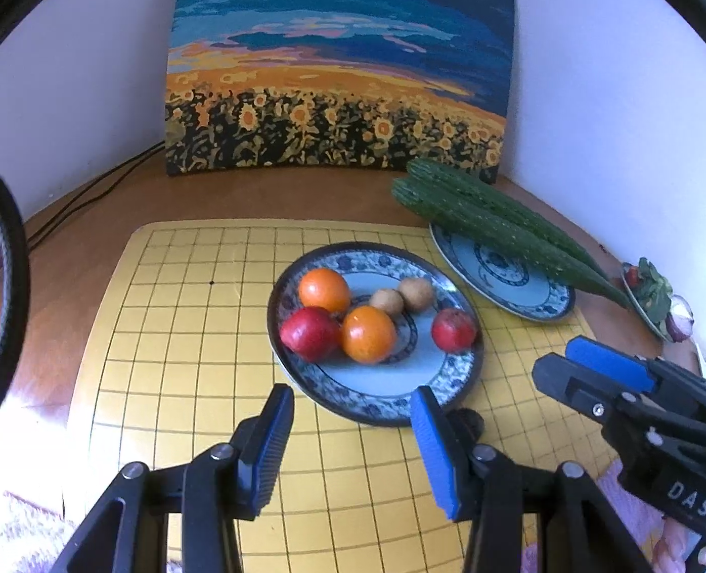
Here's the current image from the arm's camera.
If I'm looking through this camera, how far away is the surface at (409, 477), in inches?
Looks like 6 inches.
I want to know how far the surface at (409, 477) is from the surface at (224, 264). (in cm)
roughly 20 centimeters
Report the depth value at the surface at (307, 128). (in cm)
Roughly 34 centimeters.
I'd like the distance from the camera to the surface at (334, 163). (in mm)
The depth is 374 millimeters.
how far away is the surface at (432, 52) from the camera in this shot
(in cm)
Its depth is about 33 centimeters.
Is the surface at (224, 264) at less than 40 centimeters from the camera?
Yes
